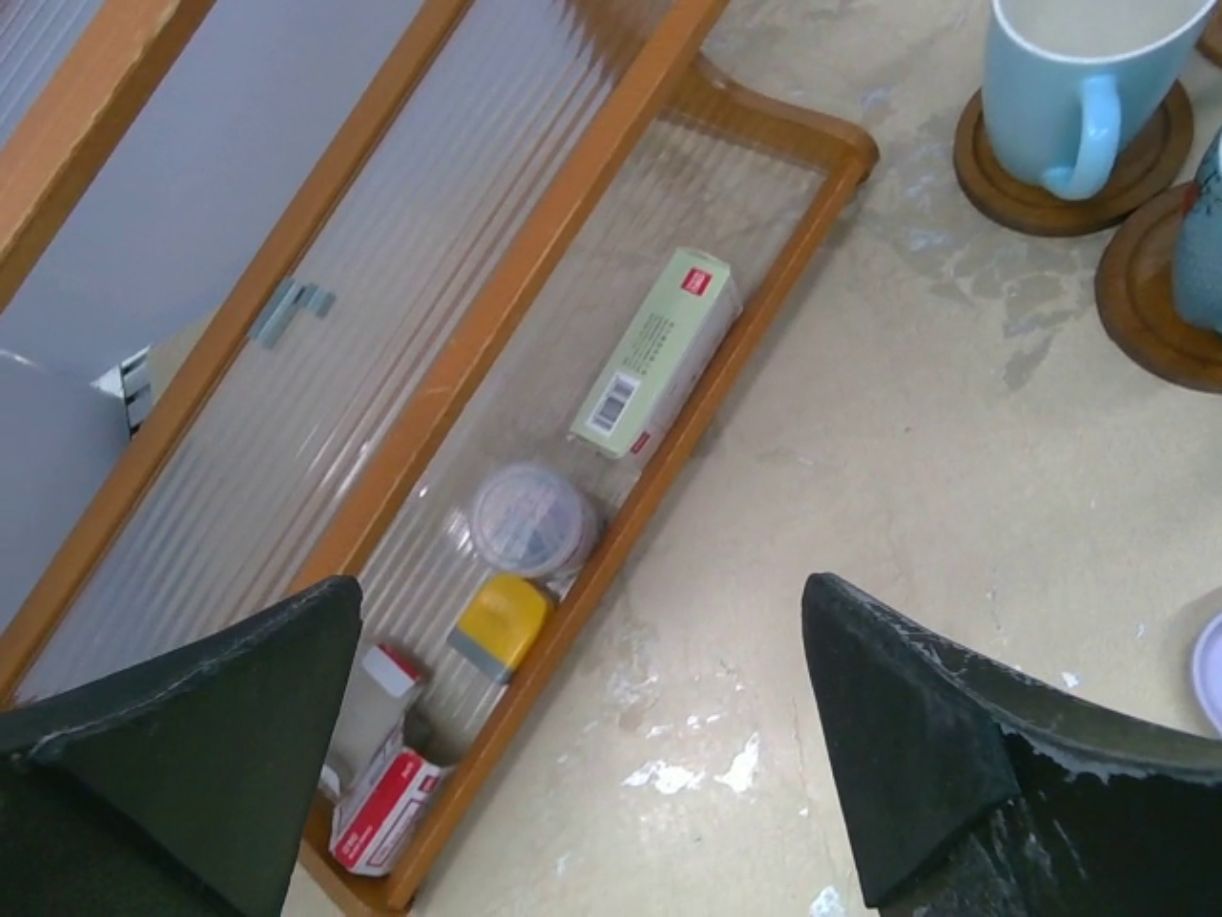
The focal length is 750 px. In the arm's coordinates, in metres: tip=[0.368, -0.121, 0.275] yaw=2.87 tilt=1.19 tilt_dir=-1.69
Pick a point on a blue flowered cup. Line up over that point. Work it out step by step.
Blue flowered cup: at (1190, 256)
Going straight down, the gripper lands at: (773, 667)
Offset right in the image ≈ 0.196 m
Offset up in the image ≈ 0.158 m
Image right, in the arm's axes = (cos(yaw), sin(yaw)) = (cos(2.87), sin(2.87)) = (-0.963, 0.268)
Image up, in the arm's axes = (-sin(yaw), cos(yaw)) = (-0.268, -0.963)
Move = offset right × image right + offset up × image up = 0.196 × (-0.963, 0.268) + 0.158 × (-0.268, -0.963) = (-0.231, -0.100) m
Goal = tip + move = (0.368, -0.121) + (-0.231, -0.100) = (0.137, -0.221) m
Distance to move = √((-0.231)² + (-0.100)²) = 0.252 m
Lined up already (within 0.02 m)? 0.252 ≥ 0.02, so no
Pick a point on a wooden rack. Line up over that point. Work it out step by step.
Wooden rack: at (669, 85)
Going straight down, the gripper lands at: (773, 667)
Offset right in the image ≈ -0.002 m
Offset up in the image ≈ 0.219 m
Image right, in the arm's axes = (cos(yaw), sin(yaw)) = (cos(2.87), sin(2.87)) = (-0.963, 0.268)
Image up, in the arm's axes = (-sin(yaw), cos(yaw)) = (-0.268, -0.963)
Move = offset right × image right + offset up × image up = -0.002 × (-0.963, 0.268) + 0.219 × (-0.268, -0.963) = (-0.057, -0.211) m
Goal = tip + move = (0.368, -0.121) + (-0.057, -0.211) = (0.311, -0.332) m
Distance to move = √((-0.057)² + (-0.211)²) = 0.219 m
Lined up already (within 0.02 m)? 0.219 ≥ 0.02, so no
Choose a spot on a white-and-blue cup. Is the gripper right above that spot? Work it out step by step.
White-and-blue cup: at (1079, 71)
Going straight down, the gripper lands at: (773, 667)
Offset right in the image ≈ 0.154 m
Offset up in the image ≈ 0.217 m
Image right, in the arm's axes = (cos(yaw), sin(yaw)) = (cos(2.87), sin(2.87)) = (-0.963, 0.268)
Image up, in the arm's axes = (-sin(yaw), cos(yaw)) = (-0.268, -0.963)
Move = offset right × image right + offset up × image up = 0.154 × (-0.963, 0.268) + 0.217 × (-0.268, -0.963) = (-0.206, -0.168) m
Goal = tip + move = (0.368, -0.121) + (-0.206, -0.168) = (0.162, -0.289) m
Distance to move = √((-0.206)² + (-0.168)²) = 0.266 m
Lined up (within 0.02 m)? 0.266 ≥ 0.02, so no
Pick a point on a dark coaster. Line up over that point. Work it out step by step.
Dark coaster: at (1159, 342)
Going straight down, the gripper lands at: (773, 667)
Offset right in the image ≈ 0.193 m
Offset up in the image ≈ 0.141 m
Image right, in the arm's axes = (cos(yaw), sin(yaw)) = (cos(2.87), sin(2.87)) = (-0.963, 0.268)
Image up, in the arm's axes = (-sin(yaw), cos(yaw)) = (-0.268, -0.963)
Move = offset right × image right + offset up × image up = 0.193 × (-0.963, 0.268) + 0.141 × (-0.268, -0.963) = (-0.224, -0.084) m
Goal = tip + move = (0.368, -0.121) + (-0.224, -0.084) = (0.144, -0.205) m
Distance to move = √((-0.224)² + (-0.084)²) = 0.239 m
Lined up already (within 0.02 m)? 0.239 ≥ 0.02, so no
